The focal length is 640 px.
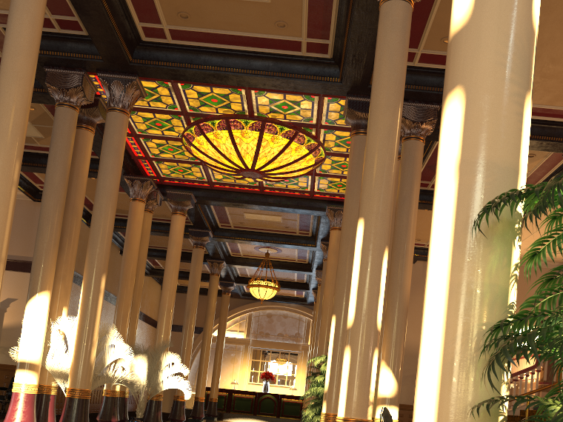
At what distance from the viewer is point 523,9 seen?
2671 mm

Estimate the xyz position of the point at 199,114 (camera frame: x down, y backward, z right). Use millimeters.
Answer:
(-1738, -12615, -1546)

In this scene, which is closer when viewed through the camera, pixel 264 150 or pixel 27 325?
pixel 27 325

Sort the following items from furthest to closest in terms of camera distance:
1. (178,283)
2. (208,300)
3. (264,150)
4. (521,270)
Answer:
1. (178,283)
2. (208,300)
3. (521,270)
4. (264,150)

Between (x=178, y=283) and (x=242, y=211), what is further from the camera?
(x=178, y=283)

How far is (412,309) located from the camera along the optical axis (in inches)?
807

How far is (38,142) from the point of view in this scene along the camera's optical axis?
15.0 m

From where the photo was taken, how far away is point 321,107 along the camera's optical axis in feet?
38.6

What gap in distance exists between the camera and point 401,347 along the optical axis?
9646 mm

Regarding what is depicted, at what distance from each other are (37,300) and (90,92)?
3.54m

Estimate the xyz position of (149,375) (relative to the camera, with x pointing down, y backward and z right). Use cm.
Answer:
(381, -1470, -306)

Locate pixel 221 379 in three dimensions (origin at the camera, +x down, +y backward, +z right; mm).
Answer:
(8160, -30713, -2845)

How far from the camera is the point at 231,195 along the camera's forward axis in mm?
16698

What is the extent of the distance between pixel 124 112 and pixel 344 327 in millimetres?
4943

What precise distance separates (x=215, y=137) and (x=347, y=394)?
25.0 feet

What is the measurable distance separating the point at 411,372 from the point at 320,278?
506 centimetres

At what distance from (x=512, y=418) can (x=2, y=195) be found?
38.6 feet

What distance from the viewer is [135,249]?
15.2m

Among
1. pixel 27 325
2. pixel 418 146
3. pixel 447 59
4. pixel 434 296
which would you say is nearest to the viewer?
pixel 434 296

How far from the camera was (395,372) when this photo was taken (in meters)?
9.52

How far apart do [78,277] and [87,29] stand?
38.5ft

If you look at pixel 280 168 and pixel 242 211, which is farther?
pixel 242 211

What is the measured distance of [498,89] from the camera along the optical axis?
8.40ft
